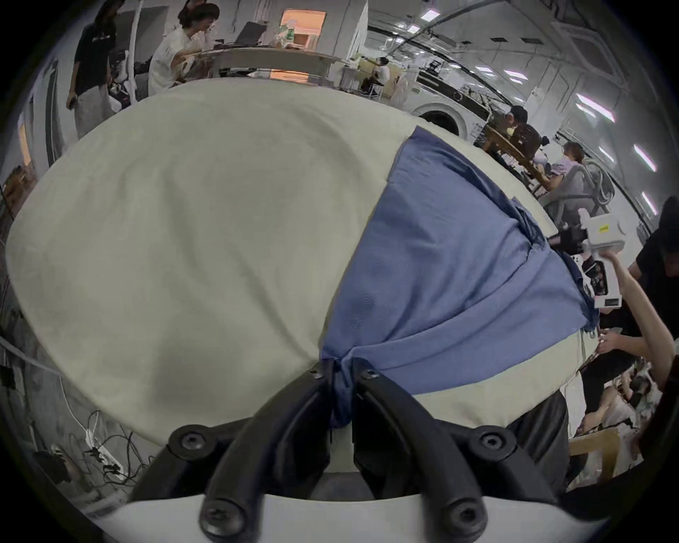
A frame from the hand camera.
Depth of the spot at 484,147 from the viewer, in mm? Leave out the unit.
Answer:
1065
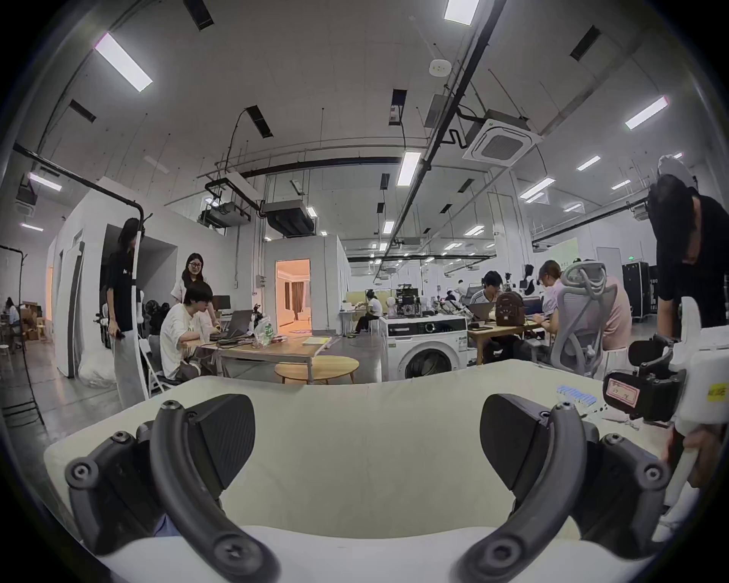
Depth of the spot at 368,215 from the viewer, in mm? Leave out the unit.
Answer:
8054
